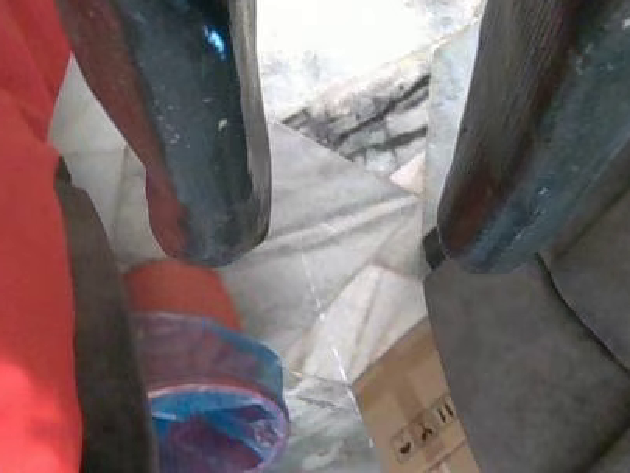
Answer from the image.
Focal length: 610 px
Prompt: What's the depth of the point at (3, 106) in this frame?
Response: Roughly 436 millimetres from the viewpoint.

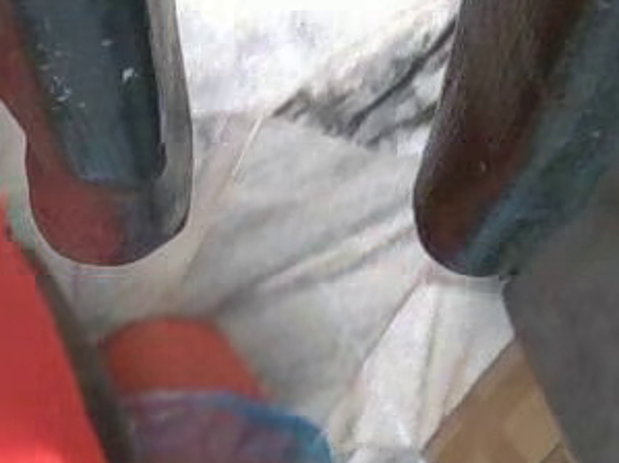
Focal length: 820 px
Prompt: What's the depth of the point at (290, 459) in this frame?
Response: Roughly 725 millimetres from the viewpoint.

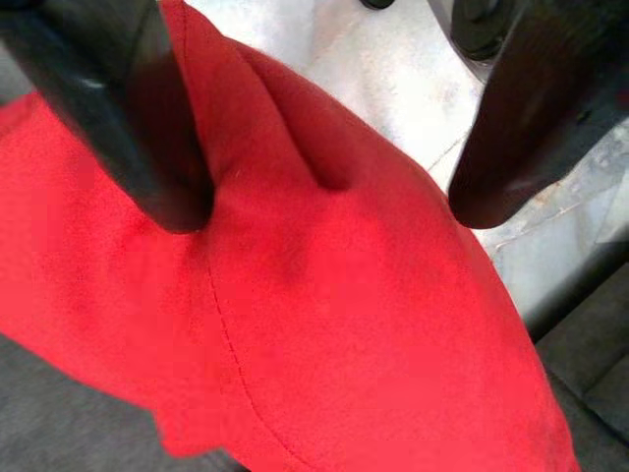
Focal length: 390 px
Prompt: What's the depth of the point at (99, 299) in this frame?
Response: Roughly 105 millimetres from the viewpoint.

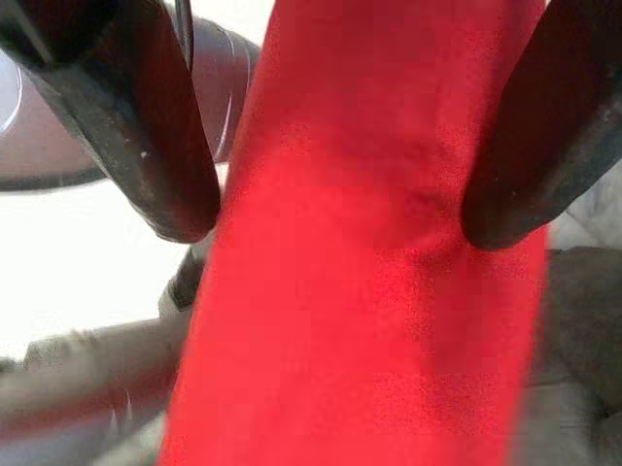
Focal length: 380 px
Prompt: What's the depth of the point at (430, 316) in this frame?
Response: Roughly 89 millimetres from the viewpoint.

